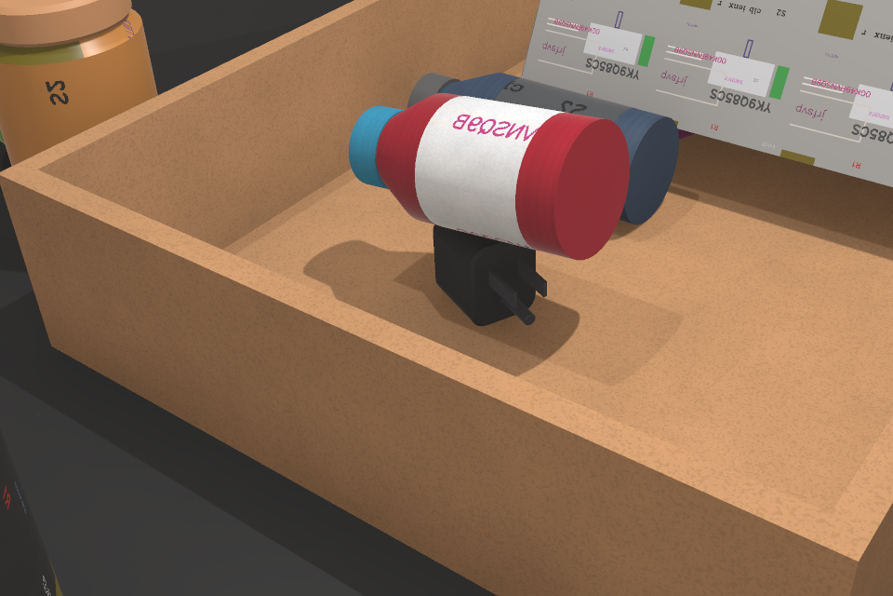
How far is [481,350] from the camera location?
40.8 centimetres

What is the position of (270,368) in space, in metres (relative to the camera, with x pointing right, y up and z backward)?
(-0.053, -0.021, -0.336)

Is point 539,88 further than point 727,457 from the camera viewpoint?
Yes

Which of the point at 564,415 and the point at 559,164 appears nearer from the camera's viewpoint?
the point at 564,415

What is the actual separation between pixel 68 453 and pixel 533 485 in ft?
0.579

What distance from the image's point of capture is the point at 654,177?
0.466 meters

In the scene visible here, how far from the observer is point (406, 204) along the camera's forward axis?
1.299 feet

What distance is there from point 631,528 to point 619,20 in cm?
28.0

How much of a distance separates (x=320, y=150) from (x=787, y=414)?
0.782ft

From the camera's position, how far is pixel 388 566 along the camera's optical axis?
0.331 meters

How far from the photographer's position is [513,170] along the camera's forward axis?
1.179 ft

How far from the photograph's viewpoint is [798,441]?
0.362 m

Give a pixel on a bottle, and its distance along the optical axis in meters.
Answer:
[499, 170], 0.363 meters

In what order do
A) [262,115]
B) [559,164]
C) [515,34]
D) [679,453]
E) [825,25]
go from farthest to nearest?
[515,34]
[262,115]
[825,25]
[559,164]
[679,453]

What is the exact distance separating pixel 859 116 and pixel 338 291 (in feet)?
0.701

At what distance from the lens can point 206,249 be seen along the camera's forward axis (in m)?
0.338

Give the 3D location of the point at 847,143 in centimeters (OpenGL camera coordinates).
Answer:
(15.6, 6.0, -43.5)

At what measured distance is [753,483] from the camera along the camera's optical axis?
0.817 ft
